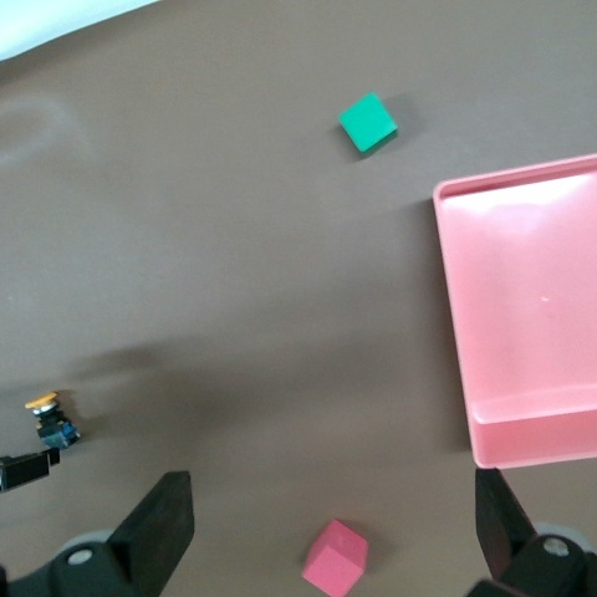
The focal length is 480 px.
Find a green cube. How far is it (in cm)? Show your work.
Position in the image: (367, 121)
Edges: (354, 103), (382, 144)
Size in pixels = √((382 - 354)² + (144 - 103)²) = 50 px
True size ≈ 5.5 cm
Depth = focal length · true size / size in pixels = 480 · 5.5 / 50 = 52.8 cm
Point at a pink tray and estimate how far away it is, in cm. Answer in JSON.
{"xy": [566, 258], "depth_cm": 59.1}
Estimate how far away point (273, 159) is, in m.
0.609
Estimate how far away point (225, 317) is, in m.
0.650
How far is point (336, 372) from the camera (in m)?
0.648
